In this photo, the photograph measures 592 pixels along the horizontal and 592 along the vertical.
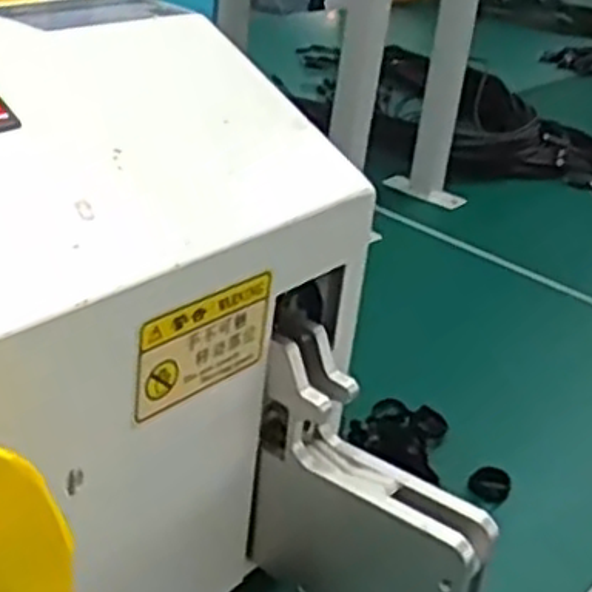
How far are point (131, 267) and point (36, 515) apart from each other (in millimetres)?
107

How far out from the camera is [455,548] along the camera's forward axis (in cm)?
41.1

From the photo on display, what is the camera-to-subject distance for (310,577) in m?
0.483

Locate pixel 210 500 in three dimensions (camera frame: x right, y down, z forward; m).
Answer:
(-0.045, 0.105, 0.478)

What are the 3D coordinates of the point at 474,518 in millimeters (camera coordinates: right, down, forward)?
(81, 101, 426)

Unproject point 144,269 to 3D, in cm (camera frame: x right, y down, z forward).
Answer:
(-5.9, -1.1, 35.5)

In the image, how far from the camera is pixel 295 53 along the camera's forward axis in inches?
59.83

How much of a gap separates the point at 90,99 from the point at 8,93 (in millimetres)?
37

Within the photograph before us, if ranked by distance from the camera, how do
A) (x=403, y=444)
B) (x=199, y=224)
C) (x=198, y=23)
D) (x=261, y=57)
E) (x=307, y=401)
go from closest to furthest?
(x=199, y=224)
(x=307, y=401)
(x=198, y=23)
(x=403, y=444)
(x=261, y=57)

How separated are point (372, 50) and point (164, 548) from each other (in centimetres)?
55.0

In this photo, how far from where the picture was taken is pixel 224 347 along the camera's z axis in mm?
412

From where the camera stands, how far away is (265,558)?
1.646 ft

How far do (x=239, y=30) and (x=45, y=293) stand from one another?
0.880 m

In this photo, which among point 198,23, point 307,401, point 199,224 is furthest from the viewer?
point 198,23

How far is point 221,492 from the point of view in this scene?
1.569ft

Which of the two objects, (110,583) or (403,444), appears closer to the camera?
(110,583)

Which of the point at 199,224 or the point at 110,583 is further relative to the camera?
the point at 110,583

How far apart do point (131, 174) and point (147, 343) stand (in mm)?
74

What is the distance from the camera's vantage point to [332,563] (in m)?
0.468

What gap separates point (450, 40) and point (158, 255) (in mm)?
706

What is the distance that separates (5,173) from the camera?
360mm

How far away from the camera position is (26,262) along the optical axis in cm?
33.5

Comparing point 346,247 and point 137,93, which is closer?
point 137,93
